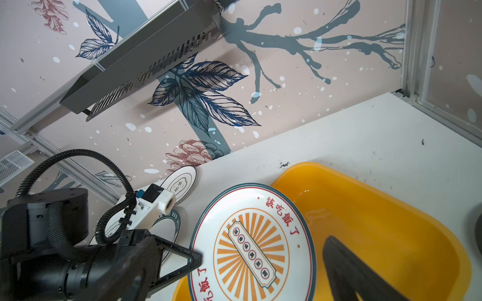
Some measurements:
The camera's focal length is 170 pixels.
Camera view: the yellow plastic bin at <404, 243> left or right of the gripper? Right, I think.
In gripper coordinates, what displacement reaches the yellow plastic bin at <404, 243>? Shift 9.3 inches right, 5.3 inches down and 3.9 inches forward.
